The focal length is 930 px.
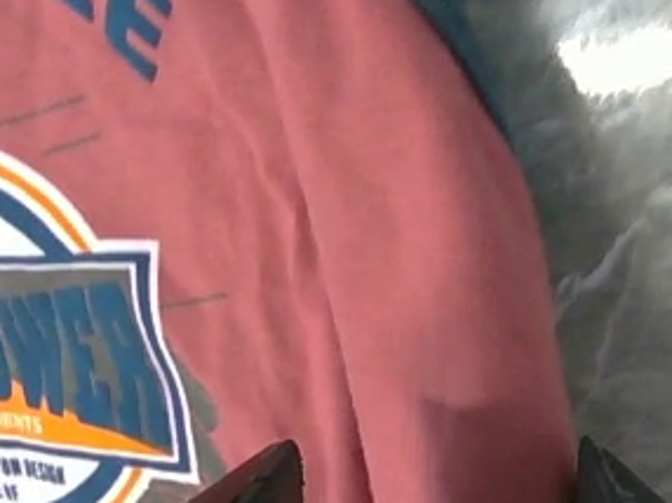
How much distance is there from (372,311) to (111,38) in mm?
98

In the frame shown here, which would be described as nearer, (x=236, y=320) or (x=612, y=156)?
(x=612, y=156)

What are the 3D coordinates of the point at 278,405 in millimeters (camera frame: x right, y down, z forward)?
(-13, 36, 216)

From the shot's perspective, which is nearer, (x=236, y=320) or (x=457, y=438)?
(x=457, y=438)

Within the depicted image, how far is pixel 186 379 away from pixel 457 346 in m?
0.098

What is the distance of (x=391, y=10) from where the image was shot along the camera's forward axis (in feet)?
0.510

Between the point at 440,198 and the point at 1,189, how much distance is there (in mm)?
139

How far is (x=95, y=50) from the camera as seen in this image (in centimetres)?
22.4

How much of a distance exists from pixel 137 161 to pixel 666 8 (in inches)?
4.90

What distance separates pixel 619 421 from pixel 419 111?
71mm

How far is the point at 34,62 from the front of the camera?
0.236m

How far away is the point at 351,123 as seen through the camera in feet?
0.523

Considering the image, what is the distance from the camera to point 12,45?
0.237 meters

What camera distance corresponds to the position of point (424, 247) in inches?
6.07

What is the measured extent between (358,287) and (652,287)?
2.10 inches

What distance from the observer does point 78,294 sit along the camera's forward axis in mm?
243

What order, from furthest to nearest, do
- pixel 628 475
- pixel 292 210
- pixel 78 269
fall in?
pixel 78 269, pixel 292 210, pixel 628 475

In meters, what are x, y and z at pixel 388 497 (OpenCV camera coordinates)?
(0.009, 0.044, 0.162)

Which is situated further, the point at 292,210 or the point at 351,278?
the point at 292,210

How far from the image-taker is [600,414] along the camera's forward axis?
0.568ft

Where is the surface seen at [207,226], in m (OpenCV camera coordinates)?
(-0.028, -0.005, 0.216)

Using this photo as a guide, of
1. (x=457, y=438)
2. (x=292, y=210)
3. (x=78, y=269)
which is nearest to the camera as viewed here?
(x=457, y=438)

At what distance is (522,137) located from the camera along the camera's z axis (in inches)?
6.78
